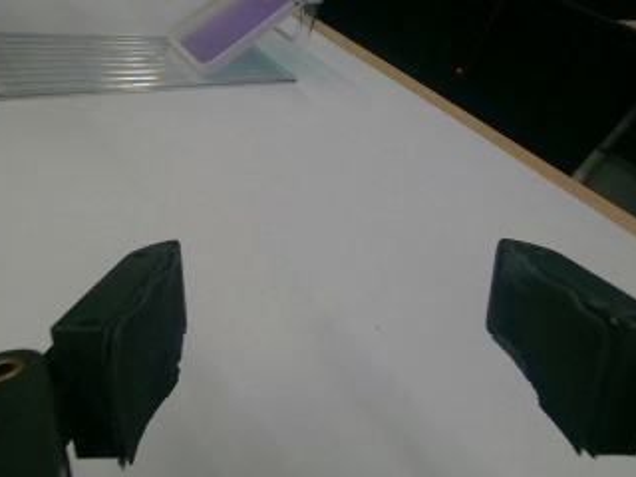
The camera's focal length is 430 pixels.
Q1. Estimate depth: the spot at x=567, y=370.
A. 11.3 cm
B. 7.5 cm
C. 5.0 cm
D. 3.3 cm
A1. B

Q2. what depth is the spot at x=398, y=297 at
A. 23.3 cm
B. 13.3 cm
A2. A

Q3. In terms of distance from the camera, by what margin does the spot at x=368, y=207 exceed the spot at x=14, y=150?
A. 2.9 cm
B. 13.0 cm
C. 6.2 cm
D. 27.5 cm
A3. C

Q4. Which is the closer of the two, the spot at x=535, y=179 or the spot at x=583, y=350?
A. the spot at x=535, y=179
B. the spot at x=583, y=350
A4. B

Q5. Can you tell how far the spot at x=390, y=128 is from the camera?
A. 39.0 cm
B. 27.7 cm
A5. A

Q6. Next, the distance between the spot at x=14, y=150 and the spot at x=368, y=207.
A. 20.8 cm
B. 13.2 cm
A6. A

